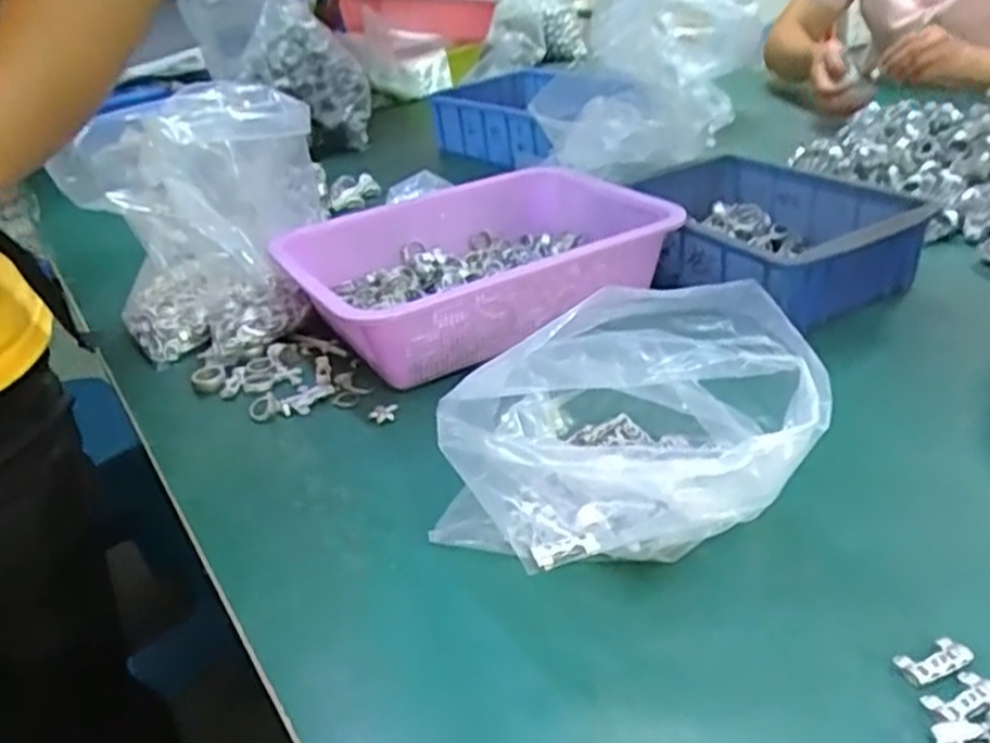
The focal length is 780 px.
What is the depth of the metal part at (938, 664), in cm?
33.9
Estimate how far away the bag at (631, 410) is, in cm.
41.1
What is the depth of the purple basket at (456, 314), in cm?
68.0
